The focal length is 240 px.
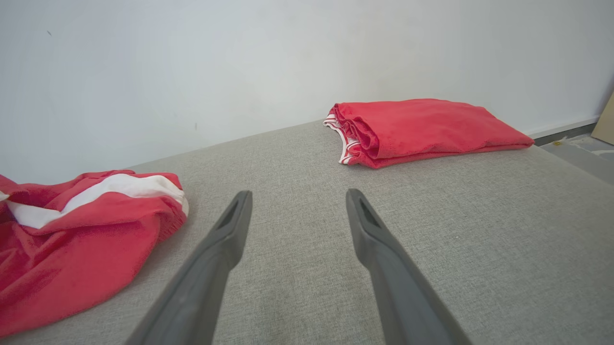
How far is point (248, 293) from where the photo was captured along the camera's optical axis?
17.1 centimetres

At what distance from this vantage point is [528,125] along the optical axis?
2.327 ft

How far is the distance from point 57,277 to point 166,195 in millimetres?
103

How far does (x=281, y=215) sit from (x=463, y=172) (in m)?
0.19

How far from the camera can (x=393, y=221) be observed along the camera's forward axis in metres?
0.20

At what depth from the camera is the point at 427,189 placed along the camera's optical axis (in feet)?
0.75

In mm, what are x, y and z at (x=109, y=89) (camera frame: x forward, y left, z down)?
(476, 410, -171)

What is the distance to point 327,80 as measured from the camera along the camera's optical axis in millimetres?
545

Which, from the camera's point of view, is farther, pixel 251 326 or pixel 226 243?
pixel 251 326

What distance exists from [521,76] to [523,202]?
0.65 meters

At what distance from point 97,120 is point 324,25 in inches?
20.97

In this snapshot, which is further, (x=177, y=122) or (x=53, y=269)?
(x=177, y=122)

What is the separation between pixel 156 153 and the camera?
561 millimetres

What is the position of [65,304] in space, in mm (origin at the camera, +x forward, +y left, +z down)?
(170, 186, 103)

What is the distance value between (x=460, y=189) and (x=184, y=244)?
26.4 centimetres

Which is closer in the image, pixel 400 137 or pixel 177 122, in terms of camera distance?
pixel 400 137

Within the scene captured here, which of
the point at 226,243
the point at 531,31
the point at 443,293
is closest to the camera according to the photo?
the point at 226,243

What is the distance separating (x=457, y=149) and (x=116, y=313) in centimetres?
35.3

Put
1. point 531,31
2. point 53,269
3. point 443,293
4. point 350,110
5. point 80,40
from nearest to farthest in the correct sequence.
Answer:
point 443,293
point 53,269
point 350,110
point 80,40
point 531,31

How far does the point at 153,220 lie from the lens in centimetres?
18.5

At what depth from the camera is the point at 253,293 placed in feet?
0.56

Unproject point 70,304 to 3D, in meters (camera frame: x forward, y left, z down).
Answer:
(0.171, 0.183, 0.104)

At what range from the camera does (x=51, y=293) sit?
171 mm
